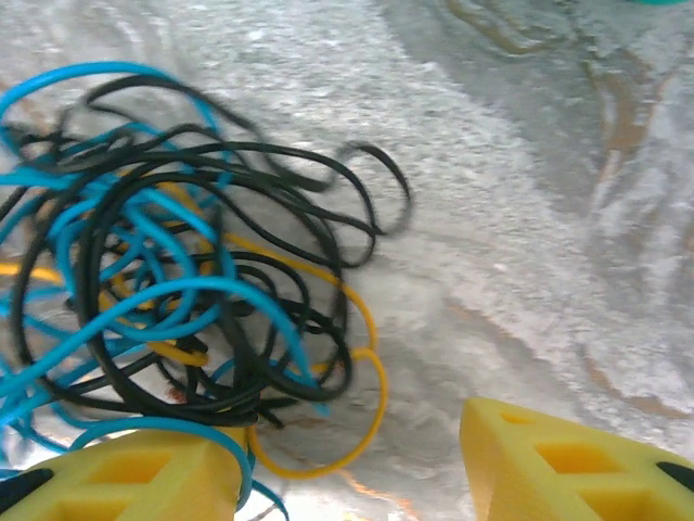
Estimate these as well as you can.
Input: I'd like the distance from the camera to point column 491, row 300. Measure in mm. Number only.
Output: 116
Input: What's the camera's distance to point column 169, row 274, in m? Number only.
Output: 0.101
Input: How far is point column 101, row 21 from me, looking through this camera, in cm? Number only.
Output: 10.6
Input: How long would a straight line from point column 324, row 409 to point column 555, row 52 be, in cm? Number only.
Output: 11.7
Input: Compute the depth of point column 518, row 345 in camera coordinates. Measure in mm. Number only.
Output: 117
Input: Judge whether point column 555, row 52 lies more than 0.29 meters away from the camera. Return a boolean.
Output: false
